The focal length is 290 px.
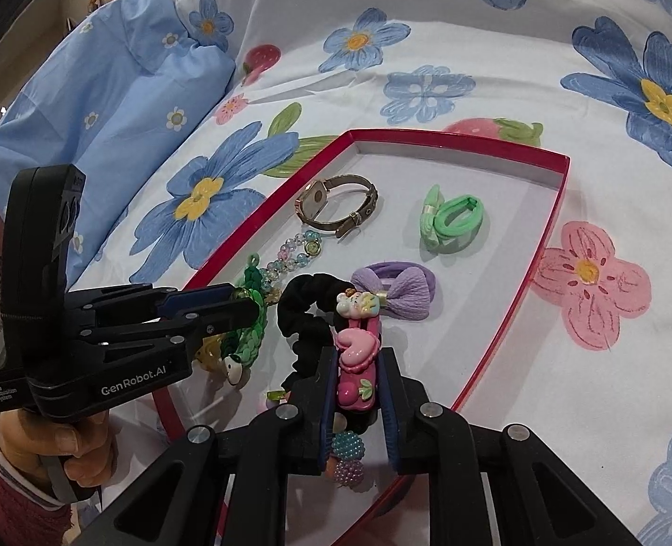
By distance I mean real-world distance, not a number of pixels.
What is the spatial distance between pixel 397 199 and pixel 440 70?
0.205 meters

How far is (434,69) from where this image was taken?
26.9cm

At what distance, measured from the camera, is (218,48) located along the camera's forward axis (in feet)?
1.549

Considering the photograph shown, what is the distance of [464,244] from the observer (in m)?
0.164

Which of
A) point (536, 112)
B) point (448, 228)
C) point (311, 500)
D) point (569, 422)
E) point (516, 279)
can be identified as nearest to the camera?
point (569, 422)

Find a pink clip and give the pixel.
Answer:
(355, 363)

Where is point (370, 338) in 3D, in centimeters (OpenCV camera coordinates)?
(1.5, 2.8, 12.3)

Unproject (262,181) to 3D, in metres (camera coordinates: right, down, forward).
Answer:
(-0.079, -0.098, 0.294)

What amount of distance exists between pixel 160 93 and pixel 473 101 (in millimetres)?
580

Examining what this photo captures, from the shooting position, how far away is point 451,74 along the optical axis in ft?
0.839

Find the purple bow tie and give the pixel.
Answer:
(395, 287)

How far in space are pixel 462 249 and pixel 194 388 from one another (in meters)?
0.207

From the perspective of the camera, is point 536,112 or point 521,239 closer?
point 521,239

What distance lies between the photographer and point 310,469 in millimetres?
62

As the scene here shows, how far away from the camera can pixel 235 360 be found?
0.168 meters

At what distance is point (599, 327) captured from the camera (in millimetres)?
100

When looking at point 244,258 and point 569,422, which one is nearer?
point 569,422

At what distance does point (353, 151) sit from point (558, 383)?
264 millimetres

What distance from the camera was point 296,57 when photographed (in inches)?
16.03
